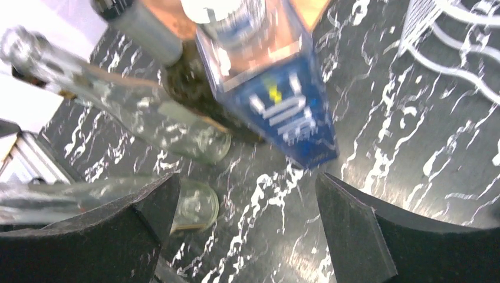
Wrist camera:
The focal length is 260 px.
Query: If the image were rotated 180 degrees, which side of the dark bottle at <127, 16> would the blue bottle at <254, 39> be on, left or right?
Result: Left
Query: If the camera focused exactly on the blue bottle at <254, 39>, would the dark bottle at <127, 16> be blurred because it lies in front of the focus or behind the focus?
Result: Behind the focus
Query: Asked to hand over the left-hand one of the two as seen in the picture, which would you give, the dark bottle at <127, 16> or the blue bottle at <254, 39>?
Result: The dark bottle
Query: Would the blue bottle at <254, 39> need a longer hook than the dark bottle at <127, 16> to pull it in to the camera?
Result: No
